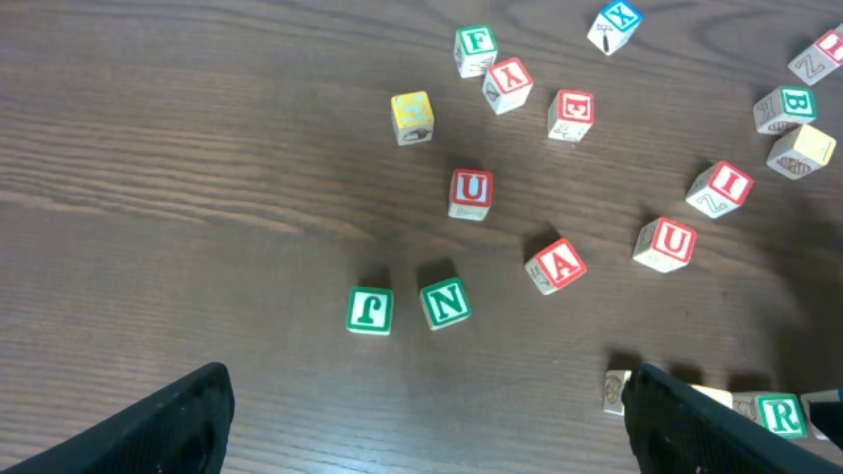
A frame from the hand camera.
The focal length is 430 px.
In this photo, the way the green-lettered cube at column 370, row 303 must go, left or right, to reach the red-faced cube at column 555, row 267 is right.
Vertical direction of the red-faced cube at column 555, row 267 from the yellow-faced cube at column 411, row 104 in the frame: down
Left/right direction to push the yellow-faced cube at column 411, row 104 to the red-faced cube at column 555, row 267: right.
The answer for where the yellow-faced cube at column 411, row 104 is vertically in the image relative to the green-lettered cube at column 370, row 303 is up.
